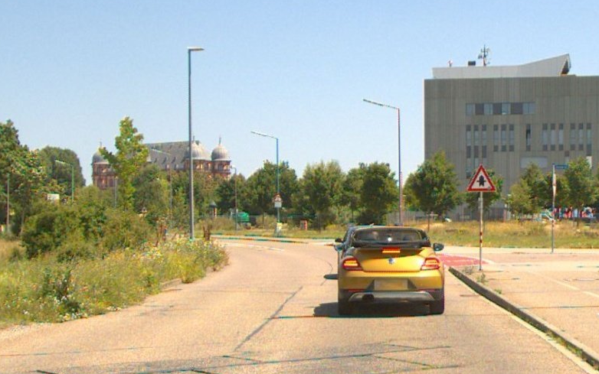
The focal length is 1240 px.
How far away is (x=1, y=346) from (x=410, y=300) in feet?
21.1

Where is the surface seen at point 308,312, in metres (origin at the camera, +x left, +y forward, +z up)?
(-0.16, 21.60, -2.09)

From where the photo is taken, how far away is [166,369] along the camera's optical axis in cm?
1350

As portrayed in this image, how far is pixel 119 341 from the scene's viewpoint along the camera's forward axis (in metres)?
16.8

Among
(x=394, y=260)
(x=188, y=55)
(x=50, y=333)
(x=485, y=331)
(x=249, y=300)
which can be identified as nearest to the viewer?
(x=485, y=331)

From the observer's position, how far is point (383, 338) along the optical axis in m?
16.5

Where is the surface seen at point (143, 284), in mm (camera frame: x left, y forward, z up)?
(3530, 28610, -2114)

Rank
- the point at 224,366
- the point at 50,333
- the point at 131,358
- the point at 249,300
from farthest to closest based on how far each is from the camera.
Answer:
the point at 249,300, the point at 50,333, the point at 131,358, the point at 224,366

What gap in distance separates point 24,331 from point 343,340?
5.35m

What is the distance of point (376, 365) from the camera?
44.0 ft

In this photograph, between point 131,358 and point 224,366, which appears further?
point 131,358

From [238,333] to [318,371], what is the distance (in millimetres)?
4973

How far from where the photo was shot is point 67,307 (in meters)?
21.5

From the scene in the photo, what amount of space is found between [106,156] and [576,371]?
4007cm

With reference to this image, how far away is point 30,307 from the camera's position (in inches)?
815

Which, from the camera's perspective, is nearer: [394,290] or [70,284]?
[394,290]

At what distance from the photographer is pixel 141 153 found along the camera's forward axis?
51.0 meters

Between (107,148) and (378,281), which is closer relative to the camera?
(378,281)

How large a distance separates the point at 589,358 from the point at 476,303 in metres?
10.3

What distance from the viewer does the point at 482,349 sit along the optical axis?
14.6 metres

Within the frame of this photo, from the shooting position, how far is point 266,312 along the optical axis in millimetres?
22052

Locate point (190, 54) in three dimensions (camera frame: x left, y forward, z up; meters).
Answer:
(4.28, 49.96, 5.01)

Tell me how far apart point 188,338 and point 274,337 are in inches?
46.3
